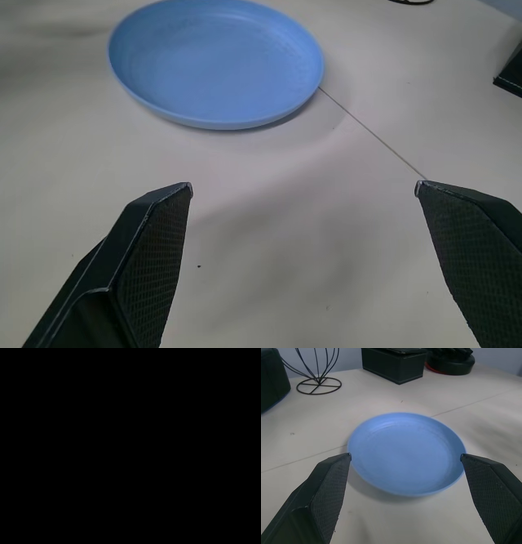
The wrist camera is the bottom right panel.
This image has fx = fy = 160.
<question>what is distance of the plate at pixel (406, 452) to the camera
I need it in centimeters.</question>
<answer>27.6</answer>
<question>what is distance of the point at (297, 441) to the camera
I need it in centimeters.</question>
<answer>28.9</answer>
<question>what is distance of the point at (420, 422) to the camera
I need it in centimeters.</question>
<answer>33.1</answer>
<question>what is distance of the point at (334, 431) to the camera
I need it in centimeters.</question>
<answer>31.4</answer>
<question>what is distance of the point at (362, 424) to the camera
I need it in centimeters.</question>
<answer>30.1</answer>
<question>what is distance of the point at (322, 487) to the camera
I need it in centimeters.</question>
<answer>6.4</answer>
